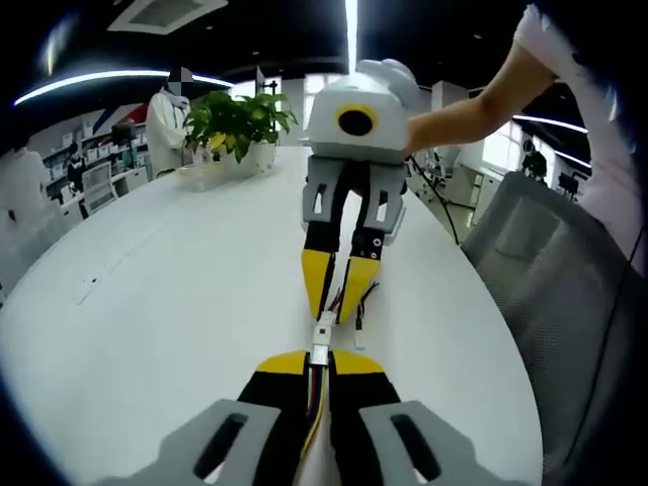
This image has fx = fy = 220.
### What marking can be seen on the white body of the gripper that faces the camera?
It has a dark oval with a yellow ring around it.

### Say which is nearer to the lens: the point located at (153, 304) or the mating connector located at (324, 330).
mating connector

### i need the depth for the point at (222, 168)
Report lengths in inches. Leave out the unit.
22.7

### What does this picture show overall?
Two grippers with yellow-tipped fingers meet at small white connectors with thin wires over a white table in an office-like room.

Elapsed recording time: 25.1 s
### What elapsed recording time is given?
25.1 s

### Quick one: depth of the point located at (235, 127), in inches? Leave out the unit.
20.5

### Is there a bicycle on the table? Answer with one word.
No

